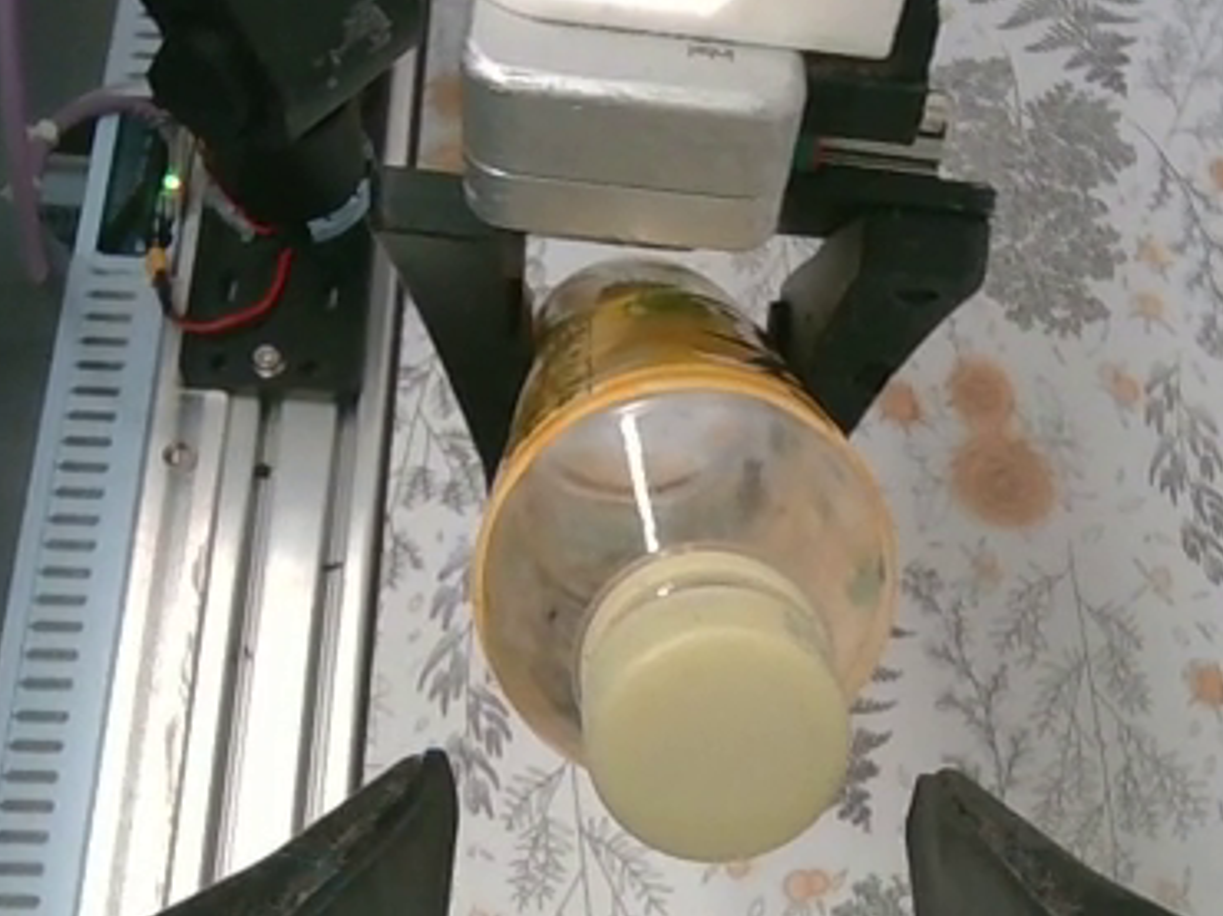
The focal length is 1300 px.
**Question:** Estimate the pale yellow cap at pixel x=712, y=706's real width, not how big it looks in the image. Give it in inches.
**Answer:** 1

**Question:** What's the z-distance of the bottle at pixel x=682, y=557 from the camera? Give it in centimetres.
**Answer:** 15

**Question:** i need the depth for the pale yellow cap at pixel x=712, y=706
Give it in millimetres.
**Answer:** 142

